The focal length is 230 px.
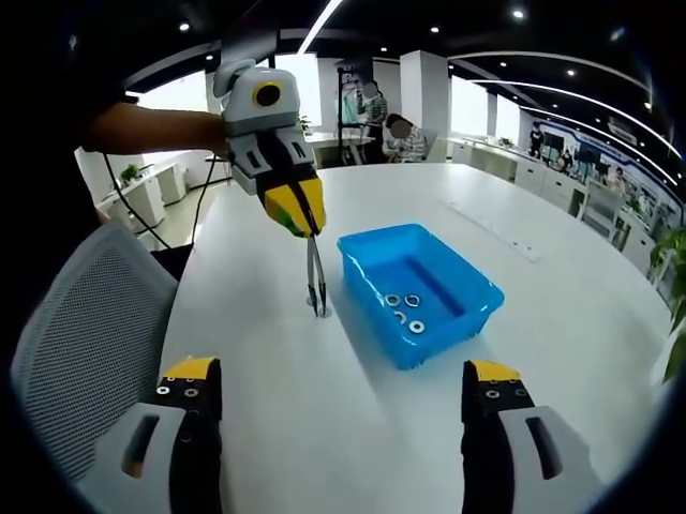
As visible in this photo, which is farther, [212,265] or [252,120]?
[212,265]

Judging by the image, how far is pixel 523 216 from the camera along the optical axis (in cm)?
47.5

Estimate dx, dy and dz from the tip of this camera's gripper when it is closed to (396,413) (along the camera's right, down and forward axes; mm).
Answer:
(38, 62, 25)

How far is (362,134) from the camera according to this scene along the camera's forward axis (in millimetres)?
2054

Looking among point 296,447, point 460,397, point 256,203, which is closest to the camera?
point 296,447

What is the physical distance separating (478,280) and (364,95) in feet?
6.736

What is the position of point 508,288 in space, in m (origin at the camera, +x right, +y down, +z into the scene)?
(0.235, 0.039, 0.261)

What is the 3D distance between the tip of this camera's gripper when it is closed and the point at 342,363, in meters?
0.076

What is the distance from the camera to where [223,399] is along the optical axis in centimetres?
15.5

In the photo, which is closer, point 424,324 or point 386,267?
point 424,324

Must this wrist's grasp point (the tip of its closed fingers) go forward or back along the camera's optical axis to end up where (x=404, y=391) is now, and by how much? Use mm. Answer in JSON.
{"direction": "forward", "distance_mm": 42}

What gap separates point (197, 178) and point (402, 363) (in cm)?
472.1

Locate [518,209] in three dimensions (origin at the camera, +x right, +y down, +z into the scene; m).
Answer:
(0.519, -0.156, 0.517)

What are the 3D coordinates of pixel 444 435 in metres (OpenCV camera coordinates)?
(0.080, 0.139, 0.128)

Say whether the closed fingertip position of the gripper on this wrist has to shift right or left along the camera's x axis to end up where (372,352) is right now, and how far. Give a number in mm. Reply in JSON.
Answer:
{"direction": "right", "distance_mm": 23}

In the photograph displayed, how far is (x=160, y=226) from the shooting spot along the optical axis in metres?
2.387

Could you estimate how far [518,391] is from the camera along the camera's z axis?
61 millimetres

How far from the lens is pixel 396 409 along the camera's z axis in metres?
0.154

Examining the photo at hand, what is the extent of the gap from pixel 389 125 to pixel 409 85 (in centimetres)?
236.2

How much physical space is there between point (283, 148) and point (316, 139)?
2353 mm

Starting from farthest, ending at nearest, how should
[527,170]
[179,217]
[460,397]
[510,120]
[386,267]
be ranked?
[510,120]
[179,217]
[527,170]
[386,267]
[460,397]

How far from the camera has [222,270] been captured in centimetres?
31.6

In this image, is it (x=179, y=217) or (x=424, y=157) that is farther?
(x=179, y=217)

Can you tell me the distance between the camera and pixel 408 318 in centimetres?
23.2

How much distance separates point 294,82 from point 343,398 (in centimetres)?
28.5

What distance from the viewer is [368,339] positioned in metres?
0.216

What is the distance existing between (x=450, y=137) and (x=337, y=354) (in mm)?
5028
